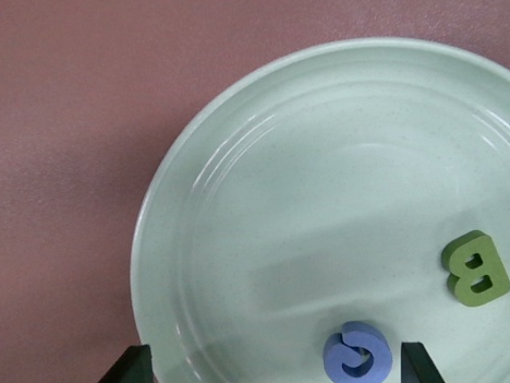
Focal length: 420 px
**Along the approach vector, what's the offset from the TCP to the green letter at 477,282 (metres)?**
0.026 m

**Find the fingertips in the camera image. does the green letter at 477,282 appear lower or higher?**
higher

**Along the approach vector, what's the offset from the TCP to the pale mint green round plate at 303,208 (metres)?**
0.028 m

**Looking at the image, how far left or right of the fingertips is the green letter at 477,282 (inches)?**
right by 3.5 in

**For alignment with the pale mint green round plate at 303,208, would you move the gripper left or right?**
right

